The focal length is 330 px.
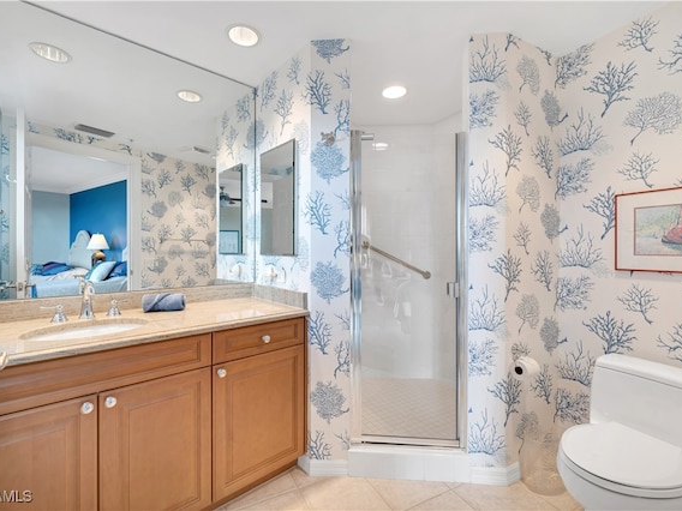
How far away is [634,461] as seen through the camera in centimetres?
122

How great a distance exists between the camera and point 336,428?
5.65 ft

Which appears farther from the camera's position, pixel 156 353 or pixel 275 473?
pixel 275 473

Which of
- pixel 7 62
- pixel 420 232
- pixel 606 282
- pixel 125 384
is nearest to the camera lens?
pixel 125 384

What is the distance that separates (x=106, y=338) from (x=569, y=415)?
2.32 metres

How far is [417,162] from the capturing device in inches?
82.8

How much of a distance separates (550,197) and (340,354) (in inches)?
57.6

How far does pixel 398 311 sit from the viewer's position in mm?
2383

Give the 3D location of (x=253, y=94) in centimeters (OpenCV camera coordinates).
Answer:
(-57, -105, 211)

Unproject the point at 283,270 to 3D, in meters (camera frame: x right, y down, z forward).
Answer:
(-0.34, 0.09, 1.91)

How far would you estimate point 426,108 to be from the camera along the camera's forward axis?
240 centimetres

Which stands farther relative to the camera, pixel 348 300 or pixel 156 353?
pixel 348 300

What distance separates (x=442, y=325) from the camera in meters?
2.15

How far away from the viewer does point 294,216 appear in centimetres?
182

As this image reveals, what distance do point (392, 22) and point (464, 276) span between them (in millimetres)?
1310

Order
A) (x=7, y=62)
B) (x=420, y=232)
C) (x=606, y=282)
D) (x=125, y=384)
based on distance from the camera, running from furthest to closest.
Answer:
(x=420, y=232) → (x=606, y=282) → (x=7, y=62) → (x=125, y=384)

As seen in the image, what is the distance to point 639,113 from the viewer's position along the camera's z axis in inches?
62.8

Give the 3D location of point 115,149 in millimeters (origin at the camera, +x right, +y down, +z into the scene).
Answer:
(-1185, -558, 1682)

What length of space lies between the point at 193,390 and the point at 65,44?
68.2 inches

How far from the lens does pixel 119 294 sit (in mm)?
1670

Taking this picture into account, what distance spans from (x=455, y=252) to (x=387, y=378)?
103 cm

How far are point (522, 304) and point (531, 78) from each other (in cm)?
121

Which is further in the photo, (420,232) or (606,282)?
(420,232)
